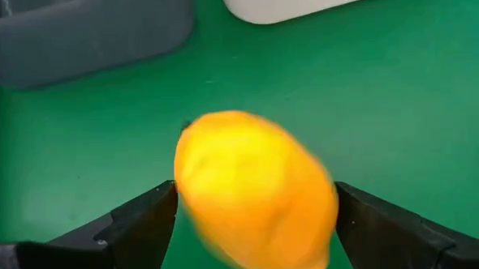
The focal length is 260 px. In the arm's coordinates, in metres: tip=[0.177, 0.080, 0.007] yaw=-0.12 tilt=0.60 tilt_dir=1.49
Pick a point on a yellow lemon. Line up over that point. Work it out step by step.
Yellow lemon: at (256, 188)
Where the gripper would land: (245, 192)
Offset right in the image ≈ 0.002 m
Offset up in the image ≈ -0.001 m
Image right, in the arm's axes = (cos(yaw), sin(yaw)) = (cos(-0.12), sin(-0.12)) = (0.993, -0.120)
Image up, in the arm's axes = (-sin(yaw), cos(yaw)) = (0.120, 0.993)
Move = offset right * image right + offset up * image up = 0.002 * (0.993, -0.120) + (-0.001) * (0.120, 0.993) = (0.002, -0.001) m
Goal = tip + move = (0.177, 0.080) + (0.002, -0.001) = (0.179, 0.079) m
Distance to move = sqrt(0.002^2 + (-0.001)^2) = 0.002 m
Lined up already (within 0.02 m)? 0.002 < 0.02, so yes
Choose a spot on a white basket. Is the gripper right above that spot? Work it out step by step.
White basket: at (257, 14)
Where the gripper would land: (245, 192)
Offset right in the image ≈ 0.009 m
Offset up in the image ≈ 0.095 m
Image right, in the arm's axes = (cos(yaw), sin(yaw)) = (cos(-0.12), sin(-0.12)) = (0.993, -0.120)
Image up, in the arm's axes = (-sin(yaw), cos(yaw)) = (0.120, 0.993)
Move = offset right * image right + offset up * image up = 0.009 * (0.993, -0.120) + 0.095 * (0.120, 0.993) = (0.020, 0.093) m
Goal = tip + move = (0.177, 0.080) + (0.020, 0.093) = (0.197, 0.173) m
Distance to move = sqrt(0.020^2 + 0.093^2) = 0.095 m
Lined up (within 0.02 m)? 0.095 >= 0.02, so no
